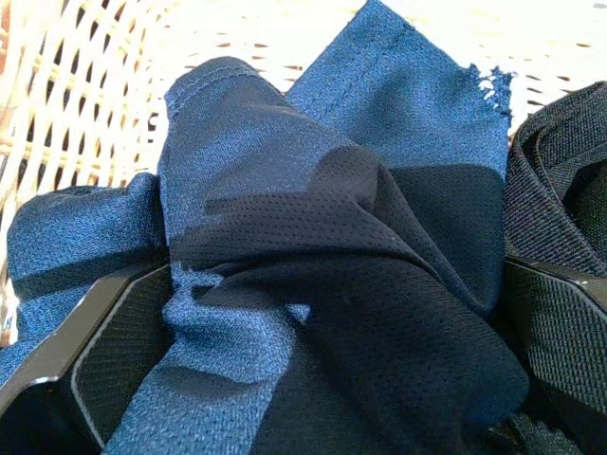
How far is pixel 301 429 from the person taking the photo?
6.2cm

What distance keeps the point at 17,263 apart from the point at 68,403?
1.80 inches

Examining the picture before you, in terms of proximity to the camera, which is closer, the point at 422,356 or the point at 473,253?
the point at 422,356

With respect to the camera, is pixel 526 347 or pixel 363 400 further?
pixel 526 347

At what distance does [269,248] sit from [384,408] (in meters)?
0.037

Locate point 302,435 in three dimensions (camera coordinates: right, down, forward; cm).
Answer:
(0.0, 3.4, 6.1)

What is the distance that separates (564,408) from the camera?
8.2 centimetres

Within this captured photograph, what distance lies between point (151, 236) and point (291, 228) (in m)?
0.043

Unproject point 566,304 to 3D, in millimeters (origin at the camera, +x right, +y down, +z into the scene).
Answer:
(59, 16, 81)

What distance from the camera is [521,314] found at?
3.76 inches

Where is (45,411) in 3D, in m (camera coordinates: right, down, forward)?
(-0.042, 0.030, 0.060)

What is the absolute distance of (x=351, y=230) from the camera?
7.5 cm

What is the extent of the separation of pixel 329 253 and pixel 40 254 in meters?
0.071

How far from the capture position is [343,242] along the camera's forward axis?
74 millimetres

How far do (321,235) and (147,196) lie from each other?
50 millimetres

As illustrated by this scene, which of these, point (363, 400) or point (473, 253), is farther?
point (473, 253)

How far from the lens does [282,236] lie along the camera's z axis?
75mm

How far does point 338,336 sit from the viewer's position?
7.2cm

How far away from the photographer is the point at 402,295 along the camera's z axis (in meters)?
0.071

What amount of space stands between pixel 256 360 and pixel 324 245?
0.026 meters

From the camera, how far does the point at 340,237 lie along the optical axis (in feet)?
0.243
